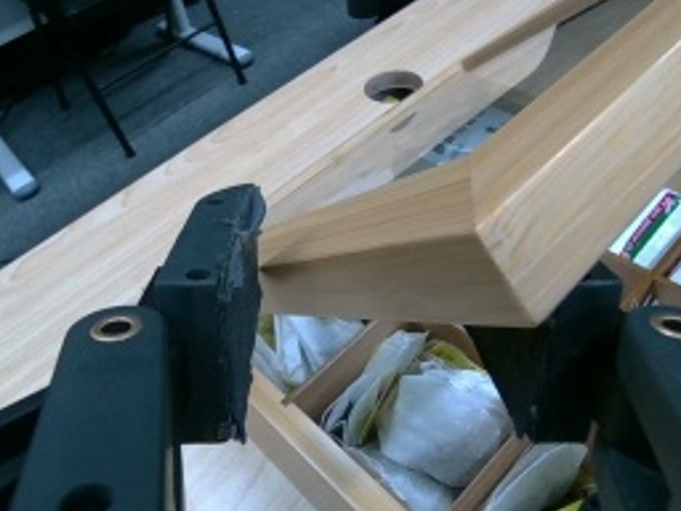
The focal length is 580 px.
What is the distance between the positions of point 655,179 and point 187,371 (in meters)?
0.071

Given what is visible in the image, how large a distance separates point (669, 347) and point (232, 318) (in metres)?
0.058

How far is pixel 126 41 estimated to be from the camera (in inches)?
84.71

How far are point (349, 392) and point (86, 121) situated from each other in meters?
1.862

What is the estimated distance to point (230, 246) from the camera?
0.091 metres

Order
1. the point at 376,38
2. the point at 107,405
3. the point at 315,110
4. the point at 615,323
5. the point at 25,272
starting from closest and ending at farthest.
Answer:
the point at 107,405 → the point at 615,323 → the point at 25,272 → the point at 315,110 → the point at 376,38

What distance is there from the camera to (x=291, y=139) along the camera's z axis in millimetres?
458

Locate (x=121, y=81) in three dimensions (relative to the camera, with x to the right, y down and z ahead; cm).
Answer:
(-75.0, -59.5, 193.5)

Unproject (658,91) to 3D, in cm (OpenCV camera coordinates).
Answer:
(4.3, -2.2, 7.9)

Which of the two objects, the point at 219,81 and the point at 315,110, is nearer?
the point at 315,110

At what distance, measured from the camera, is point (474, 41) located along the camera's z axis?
52.0cm

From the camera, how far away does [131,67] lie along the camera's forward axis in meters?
2.004

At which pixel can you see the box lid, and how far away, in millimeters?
(610, 155), 76 millimeters

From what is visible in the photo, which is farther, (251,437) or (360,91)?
(360,91)

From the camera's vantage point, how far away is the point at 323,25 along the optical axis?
2.029m

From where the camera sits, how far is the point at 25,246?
4.790ft

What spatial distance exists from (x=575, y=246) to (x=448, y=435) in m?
0.156

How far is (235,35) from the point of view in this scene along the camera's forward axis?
80.80 inches
